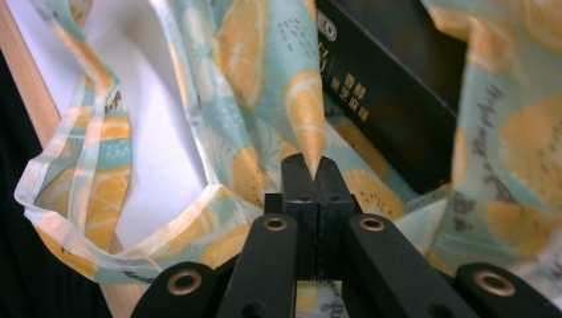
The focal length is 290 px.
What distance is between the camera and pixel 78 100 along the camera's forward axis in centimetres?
16.6

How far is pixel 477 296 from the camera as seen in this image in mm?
51

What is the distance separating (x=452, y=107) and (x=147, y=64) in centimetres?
17.1

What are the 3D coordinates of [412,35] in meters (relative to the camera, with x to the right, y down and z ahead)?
(0.060, -0.056, 0.130)

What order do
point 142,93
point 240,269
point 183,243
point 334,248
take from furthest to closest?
point 142,93 → point 183,243 → point 334,248 → point 240,269

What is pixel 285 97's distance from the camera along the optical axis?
9.8 cm

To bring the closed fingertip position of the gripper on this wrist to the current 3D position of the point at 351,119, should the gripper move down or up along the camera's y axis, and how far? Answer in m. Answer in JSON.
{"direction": "up", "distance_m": 0.029}

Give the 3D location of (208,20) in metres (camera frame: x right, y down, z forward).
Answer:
(-0.037, -0.071, 0.147)

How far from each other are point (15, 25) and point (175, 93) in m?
0.12

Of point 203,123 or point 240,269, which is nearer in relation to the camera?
point 240,269

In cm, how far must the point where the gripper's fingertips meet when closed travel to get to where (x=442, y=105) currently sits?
6.5

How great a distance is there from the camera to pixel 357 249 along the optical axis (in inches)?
2.47

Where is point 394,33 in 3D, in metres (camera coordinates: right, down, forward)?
(0.051, -0.056, 0.129)

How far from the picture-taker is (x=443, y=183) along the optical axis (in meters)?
0.13

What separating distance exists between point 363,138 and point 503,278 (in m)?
0.12

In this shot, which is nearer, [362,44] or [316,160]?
[316,160]

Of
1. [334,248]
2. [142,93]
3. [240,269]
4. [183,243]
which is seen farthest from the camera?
[142,93]

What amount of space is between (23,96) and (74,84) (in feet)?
0.12

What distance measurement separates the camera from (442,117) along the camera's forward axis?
4.75 inches

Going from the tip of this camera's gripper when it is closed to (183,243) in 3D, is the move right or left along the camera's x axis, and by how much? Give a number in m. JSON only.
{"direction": "left", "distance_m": 0.048}

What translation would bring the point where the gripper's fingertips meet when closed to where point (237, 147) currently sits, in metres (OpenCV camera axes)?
(-0.027, -0.011, 0.013)

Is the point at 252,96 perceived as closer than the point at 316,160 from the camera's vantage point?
No

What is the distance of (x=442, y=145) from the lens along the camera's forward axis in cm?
12.8

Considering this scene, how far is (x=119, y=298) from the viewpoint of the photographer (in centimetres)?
13.4

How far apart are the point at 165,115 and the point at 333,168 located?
115 mm

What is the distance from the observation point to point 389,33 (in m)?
0.13
